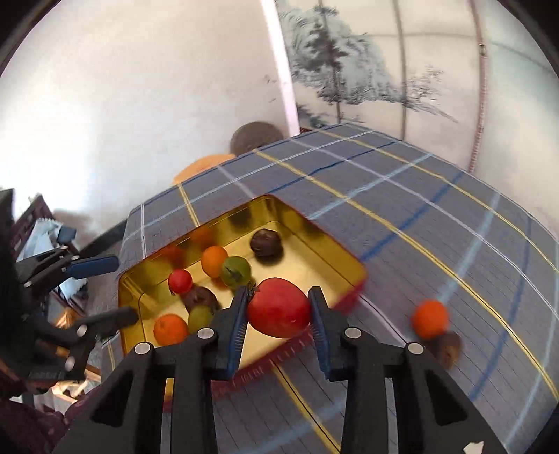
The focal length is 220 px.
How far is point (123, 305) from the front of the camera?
0.191 m

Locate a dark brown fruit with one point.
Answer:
(449, 348)

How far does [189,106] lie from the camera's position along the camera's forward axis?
126.3 cm

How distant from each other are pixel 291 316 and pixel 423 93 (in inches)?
41.78

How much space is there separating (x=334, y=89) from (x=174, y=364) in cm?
151.0

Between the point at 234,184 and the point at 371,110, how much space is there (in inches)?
41.11

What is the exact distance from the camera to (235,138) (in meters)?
1.500

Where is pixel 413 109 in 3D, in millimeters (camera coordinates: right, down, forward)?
(643, -610, 737)

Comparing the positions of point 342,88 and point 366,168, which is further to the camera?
point 342,88

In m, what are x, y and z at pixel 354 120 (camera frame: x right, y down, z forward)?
(0.477, -0.734, 1.141)

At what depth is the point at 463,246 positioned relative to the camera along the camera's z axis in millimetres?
215

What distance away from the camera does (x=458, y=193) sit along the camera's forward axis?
0.294 m

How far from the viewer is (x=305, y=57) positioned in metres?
1.099

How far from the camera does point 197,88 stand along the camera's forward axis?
1204 millimetres

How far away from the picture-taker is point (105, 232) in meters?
1.404

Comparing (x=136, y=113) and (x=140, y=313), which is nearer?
(x=140, y=313)

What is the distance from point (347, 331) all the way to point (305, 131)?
6.008 ft

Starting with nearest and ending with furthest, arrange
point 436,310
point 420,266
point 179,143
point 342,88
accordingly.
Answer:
1. point 436,310
2. point 420,266
3. point 342,88
4. point 179,143

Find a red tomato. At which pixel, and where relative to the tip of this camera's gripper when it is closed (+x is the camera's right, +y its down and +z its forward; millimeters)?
(280, 307), offset (0, -1, -24)
